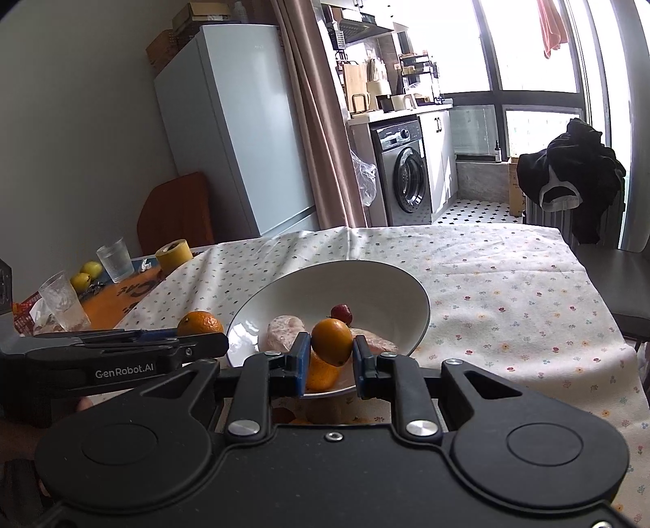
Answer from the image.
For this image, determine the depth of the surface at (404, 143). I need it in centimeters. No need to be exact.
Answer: 176 cm.
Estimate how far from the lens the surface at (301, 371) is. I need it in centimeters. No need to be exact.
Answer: 10 cm.
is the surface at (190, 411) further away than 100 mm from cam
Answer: No.
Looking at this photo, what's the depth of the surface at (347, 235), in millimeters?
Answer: 534 mm.
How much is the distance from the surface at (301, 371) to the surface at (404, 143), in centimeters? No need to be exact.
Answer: 191 cm.
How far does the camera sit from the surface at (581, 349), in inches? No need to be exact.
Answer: 8 in.
